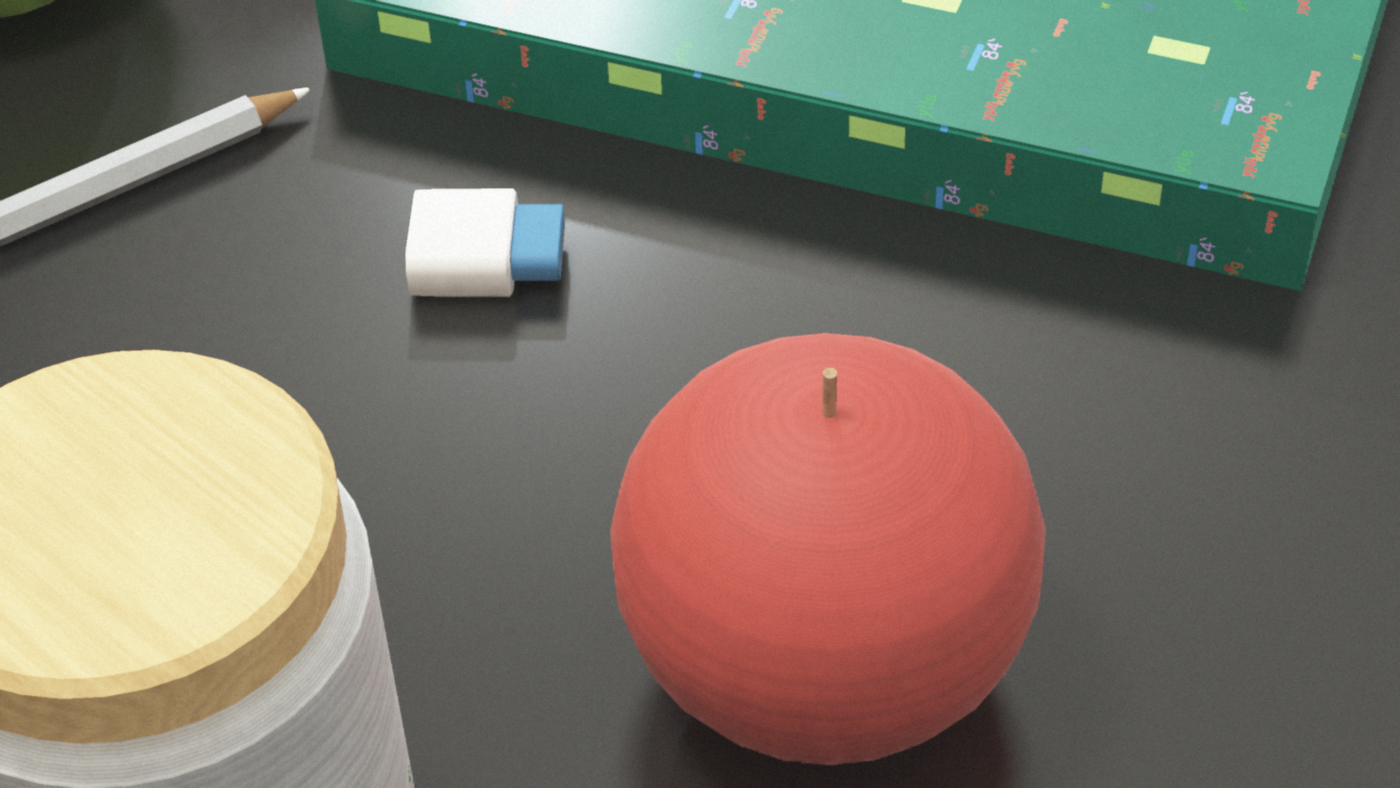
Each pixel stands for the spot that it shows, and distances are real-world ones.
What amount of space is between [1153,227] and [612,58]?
129 millimetres

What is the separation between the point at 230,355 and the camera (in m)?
0.57

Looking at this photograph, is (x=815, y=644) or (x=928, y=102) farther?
(x=928, y=102)

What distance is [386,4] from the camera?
0.61 metres

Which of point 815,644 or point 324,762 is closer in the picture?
point 324,762

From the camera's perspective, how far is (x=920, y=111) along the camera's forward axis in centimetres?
58.3

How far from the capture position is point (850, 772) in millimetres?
493

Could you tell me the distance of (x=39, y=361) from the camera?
22.50 inches

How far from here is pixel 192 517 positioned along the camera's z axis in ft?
1.28

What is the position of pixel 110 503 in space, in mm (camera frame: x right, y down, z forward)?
(-88, 16, 391)

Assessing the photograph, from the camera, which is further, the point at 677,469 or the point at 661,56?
the point at 661,56

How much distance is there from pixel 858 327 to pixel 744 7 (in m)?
0.09

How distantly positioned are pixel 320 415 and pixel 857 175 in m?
0.14

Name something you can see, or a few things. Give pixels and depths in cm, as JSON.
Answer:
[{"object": "plug", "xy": [481, 242], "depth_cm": 57.4}]

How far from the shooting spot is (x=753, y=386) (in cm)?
46.3

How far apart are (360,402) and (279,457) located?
0.539ft

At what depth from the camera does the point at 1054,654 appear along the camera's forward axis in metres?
0.51

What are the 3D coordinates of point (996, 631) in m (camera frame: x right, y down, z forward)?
(0.052, 0.042, 0.458)
